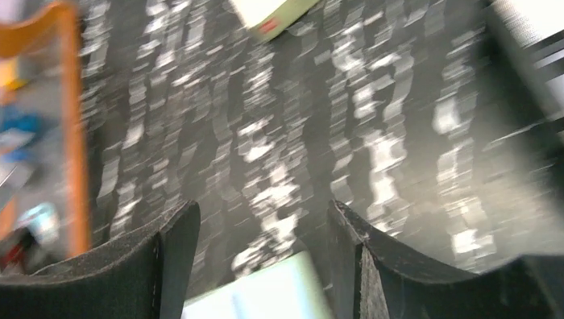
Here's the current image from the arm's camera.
Does the camera see the spot at pixel column 367, row 126 from a shorter distance than the spot at pixel column 122, row 223?
Answer:
yes
the depth at the spot at pixel column 358, row 234? In cm, please. Leave out the unit.
Answer:
10.0
So how far is the spot at pixel column 122, row 223 from the spot at pixel column 356, row 276? In cm, please. Leave out the unit.
Answer:
40.7
depth of the spot at pixel column 217, row 39
In cm, please. Leave out the unit.
Answer:
42.4
Estimate the camera's range to the spot at pixel column 267, row 317. In cm, please. Leave out the unit.
Answer:
31.2
Let me know the depth of the spot at pixel column 527, row 127. In cm, please. Leave out the unit.
Answer:
26.2
